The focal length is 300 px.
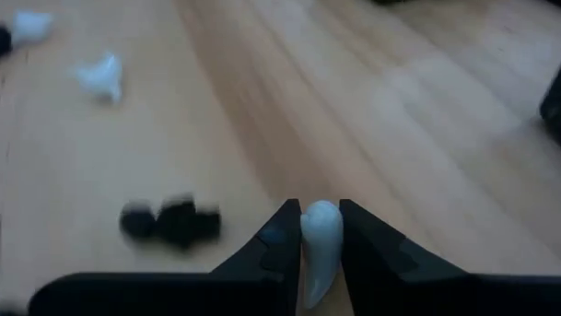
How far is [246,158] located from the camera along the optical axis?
13.7 centimetres

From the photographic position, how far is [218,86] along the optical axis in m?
0.166

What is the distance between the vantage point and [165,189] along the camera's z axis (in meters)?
0.126

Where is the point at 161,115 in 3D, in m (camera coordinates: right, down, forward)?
(-0.059, -0.021, 0.151)

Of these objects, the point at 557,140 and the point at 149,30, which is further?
the point at 149,30

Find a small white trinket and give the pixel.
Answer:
[320,240]

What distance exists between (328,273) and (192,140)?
86mm

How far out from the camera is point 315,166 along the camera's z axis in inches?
5.31

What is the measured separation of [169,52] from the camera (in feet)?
0.602

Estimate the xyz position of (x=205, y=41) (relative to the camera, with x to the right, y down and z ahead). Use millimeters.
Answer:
(-47, -74, 191)

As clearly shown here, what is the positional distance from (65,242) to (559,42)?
0.310m

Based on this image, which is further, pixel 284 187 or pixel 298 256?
pixel 284 187

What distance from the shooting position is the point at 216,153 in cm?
13.8

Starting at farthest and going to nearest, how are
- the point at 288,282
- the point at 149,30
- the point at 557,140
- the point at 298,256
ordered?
1. the point at 149,30
2. the point at 557,140
3. the point at 298,256
4. the point at 288,282

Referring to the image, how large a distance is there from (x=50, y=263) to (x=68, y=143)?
0.189 feet

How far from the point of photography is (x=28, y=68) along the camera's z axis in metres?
0.171

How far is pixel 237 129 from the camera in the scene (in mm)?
147

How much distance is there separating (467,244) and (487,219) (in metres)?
0.016
